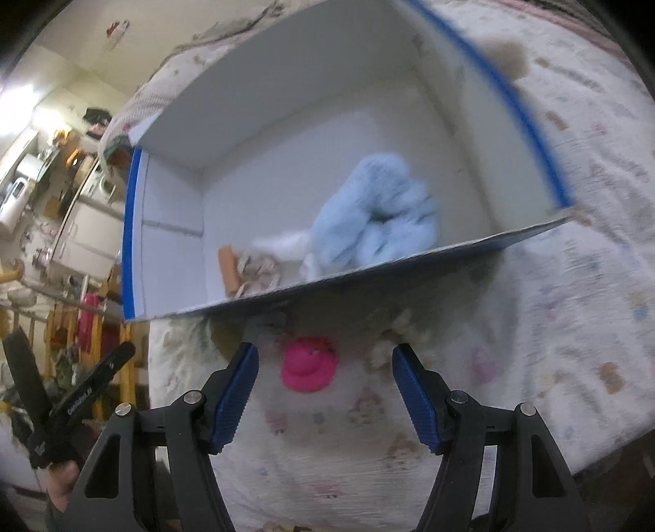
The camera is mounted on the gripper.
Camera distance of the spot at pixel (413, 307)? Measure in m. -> Relative to the camera, the spot at pixel (413, 307) sits at a depth of 0.183 metres.
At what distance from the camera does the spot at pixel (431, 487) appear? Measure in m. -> The z-distance from the camera to the spot at pixel (431, 487) is 0.129 metres.
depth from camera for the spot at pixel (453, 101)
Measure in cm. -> The camera sees the spot at pixel (453, 101) at a depth of 14.3 centimetres.
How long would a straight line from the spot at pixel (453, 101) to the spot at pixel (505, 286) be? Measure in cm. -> Going straight from the spot at pixel (453, 101) to the spot at pixel (505, 286) covers 15.1 centimetres.
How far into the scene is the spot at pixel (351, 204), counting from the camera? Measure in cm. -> The spot at pixel (351, 204) appears at a camera distance of 16.7 centimetres.
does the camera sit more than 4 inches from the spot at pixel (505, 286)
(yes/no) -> Yes.
